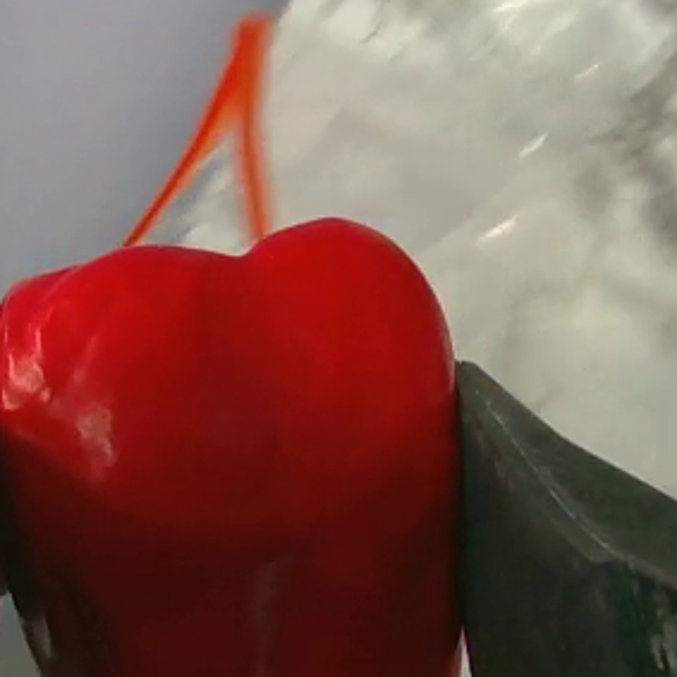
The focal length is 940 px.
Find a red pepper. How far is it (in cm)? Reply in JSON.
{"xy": [228, 424], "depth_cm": 10.7}
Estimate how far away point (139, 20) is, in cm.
58.6
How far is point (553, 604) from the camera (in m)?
0.087
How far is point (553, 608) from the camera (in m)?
0.087
